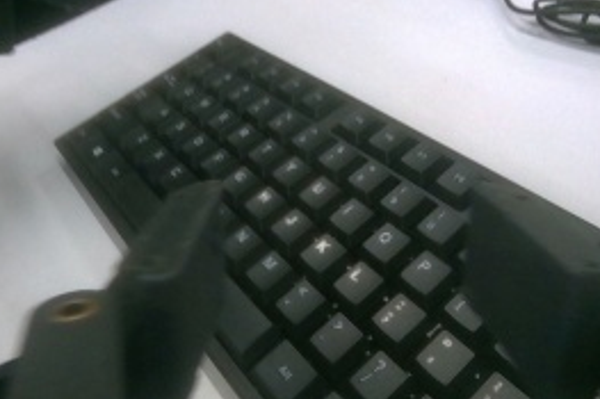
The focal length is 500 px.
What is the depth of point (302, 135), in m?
0.230
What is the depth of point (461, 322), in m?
0.156
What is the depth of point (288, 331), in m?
0.171
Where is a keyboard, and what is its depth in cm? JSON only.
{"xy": [359, 359], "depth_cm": 15.8}
